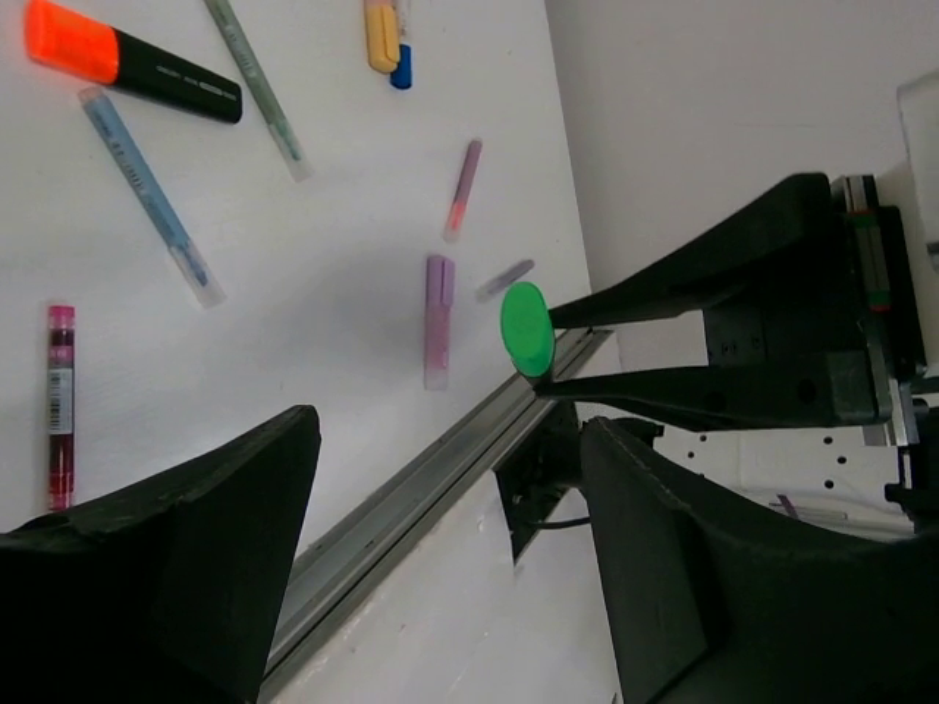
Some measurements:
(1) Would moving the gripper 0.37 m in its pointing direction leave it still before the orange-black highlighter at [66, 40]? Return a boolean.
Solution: False
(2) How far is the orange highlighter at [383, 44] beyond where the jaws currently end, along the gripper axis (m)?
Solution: 0.381 m
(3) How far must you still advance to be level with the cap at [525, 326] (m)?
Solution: 0.044 m
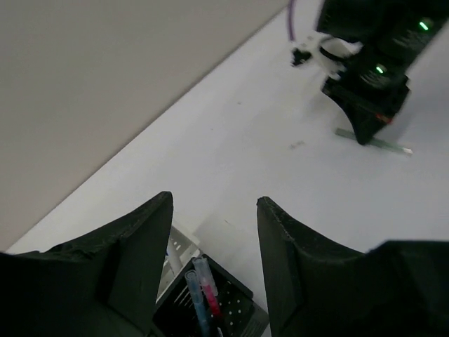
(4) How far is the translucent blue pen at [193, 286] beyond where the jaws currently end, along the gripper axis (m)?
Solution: 0.006 m
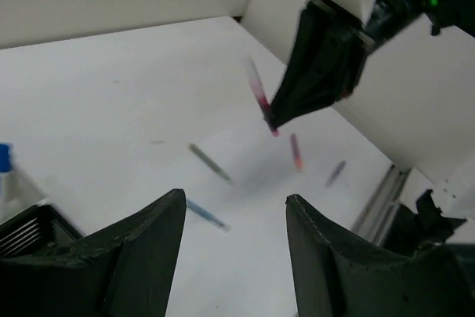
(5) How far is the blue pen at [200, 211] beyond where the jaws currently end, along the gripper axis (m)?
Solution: 0.190 m
